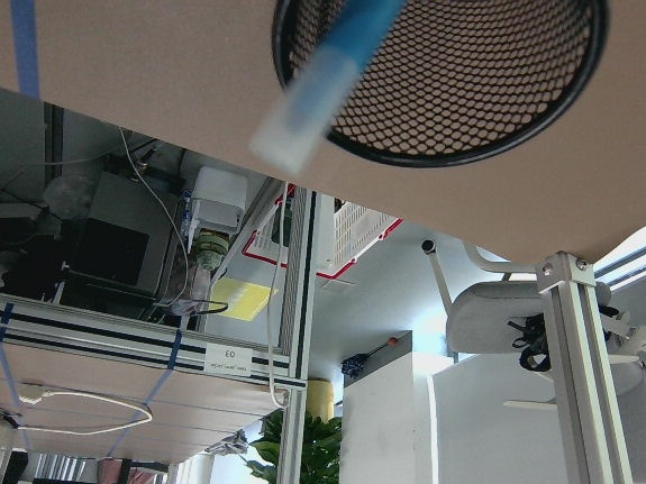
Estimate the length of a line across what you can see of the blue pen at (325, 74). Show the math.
Real size ≈ 1.9 cm
Edges: (307, 61), (350, 91)
Size in the image = sqrt((350 - 307)^2 + (91 - 61)^2) = 52 px
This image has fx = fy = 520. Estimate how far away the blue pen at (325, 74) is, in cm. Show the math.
Distance = focal length * real size / size in the image = 520 * 1.9 / 52 = 19.0 cm
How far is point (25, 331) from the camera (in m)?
0.780
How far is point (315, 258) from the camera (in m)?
1.105
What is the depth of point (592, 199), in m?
0.371
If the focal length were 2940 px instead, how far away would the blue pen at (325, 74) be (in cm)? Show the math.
Distance = focal length * real size / size in the image = 2940 * 1.9 / 52 = 107.4 cm
